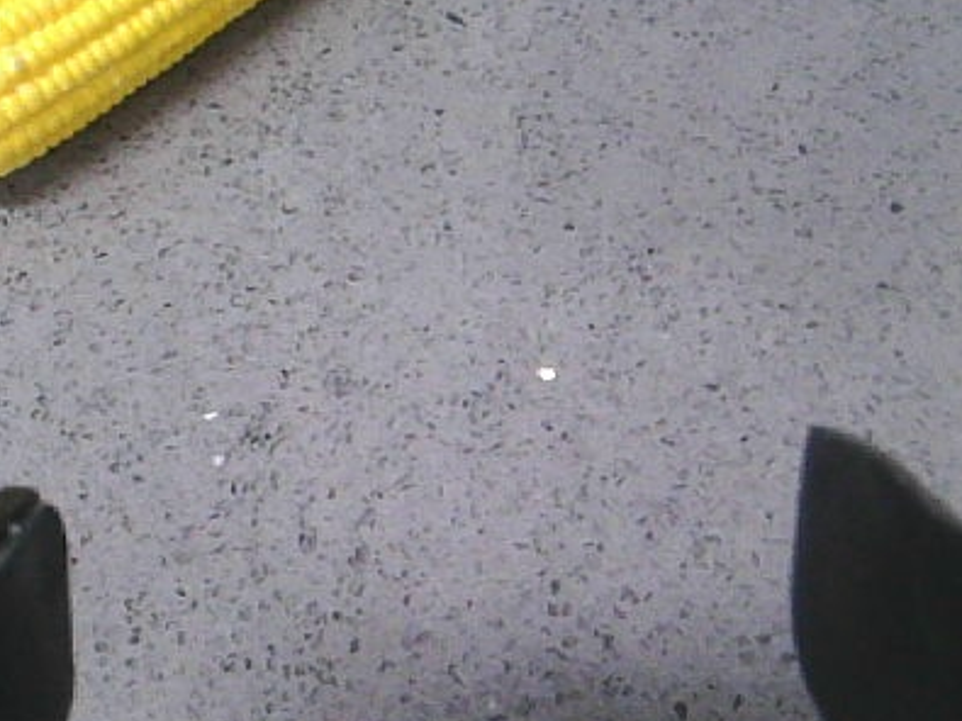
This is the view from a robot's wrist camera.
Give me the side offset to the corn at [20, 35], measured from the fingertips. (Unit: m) My estimate is 0.094 metres to the left.
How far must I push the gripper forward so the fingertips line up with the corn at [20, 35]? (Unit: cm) Close to 17.3 centimetres.
